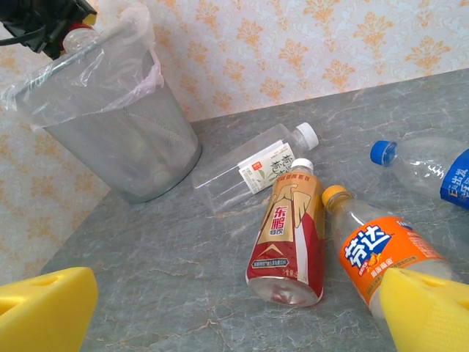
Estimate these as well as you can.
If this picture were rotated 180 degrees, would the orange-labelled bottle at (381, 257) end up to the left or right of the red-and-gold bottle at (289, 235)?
left

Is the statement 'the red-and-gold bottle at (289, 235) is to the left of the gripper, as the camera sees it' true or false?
false

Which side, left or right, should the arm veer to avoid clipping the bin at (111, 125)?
right

